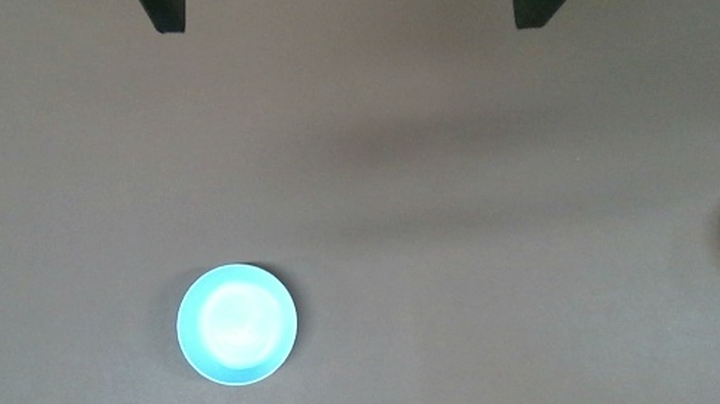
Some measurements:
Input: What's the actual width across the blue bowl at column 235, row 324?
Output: 12.4 centimeters.
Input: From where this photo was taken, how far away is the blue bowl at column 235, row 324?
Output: 59.2 centimeters.
